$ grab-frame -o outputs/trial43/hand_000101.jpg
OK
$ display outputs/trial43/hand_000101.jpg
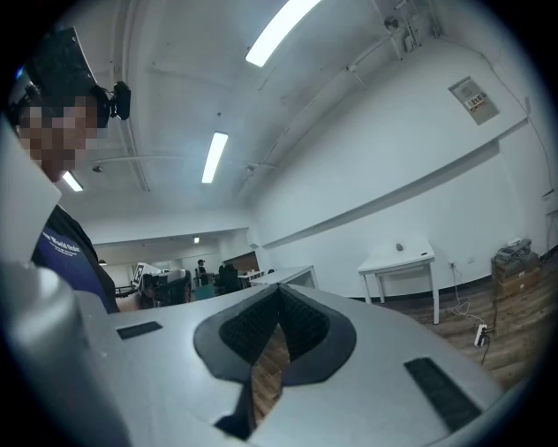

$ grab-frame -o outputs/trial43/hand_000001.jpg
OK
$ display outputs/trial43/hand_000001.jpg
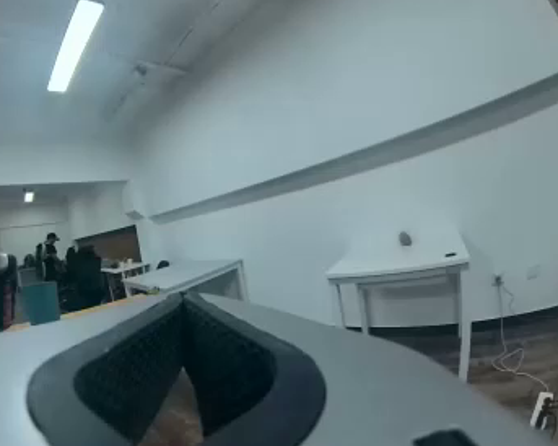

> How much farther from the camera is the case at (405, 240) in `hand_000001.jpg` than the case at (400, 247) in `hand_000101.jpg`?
0.55 metres
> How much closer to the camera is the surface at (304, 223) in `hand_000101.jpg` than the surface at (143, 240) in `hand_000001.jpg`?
1.21 metres
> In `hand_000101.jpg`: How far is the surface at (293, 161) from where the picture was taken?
2.78 metres
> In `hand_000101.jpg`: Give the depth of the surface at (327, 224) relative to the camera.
2.51 metres
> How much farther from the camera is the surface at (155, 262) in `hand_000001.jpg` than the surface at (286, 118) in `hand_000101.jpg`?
1.75 metres
